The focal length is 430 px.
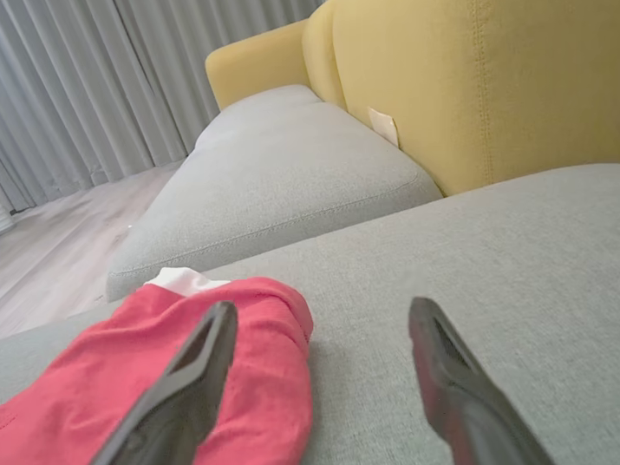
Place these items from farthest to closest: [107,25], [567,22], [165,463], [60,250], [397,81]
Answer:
[107,25], [60,250], [397,81], [567,22], [165,463]

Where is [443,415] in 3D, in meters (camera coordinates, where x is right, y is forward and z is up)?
(0.026, 0.078, -0.035)

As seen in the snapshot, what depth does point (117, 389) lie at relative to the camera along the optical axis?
0.22 meters

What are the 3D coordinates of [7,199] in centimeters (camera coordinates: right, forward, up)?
(-262.7, 376.4, 28.0)

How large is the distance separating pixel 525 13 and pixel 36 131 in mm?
4002

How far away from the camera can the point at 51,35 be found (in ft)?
11.09

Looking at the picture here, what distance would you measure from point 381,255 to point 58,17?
388.5cm

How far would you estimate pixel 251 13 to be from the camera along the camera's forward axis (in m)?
3.47

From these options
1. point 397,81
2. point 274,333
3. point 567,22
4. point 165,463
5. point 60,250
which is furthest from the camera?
point 60,250

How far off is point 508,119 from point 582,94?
90 mm

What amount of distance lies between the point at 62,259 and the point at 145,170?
1.86 meters

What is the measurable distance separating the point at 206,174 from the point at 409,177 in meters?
0.45

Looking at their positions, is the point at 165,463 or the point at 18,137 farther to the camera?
the point at 18,137

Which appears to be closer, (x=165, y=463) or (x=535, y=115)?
(x=165, y=463)

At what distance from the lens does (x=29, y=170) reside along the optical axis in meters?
3.69

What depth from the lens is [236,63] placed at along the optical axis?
2.77 meters

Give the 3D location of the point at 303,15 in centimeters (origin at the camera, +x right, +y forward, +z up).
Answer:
(-5.1, 350.2, 167.5)

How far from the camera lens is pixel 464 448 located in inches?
2.76

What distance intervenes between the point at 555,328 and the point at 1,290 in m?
2.25

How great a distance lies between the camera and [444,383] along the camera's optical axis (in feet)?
0.26

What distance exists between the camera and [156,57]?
349.9 centimetres

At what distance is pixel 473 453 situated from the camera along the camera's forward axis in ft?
0.22
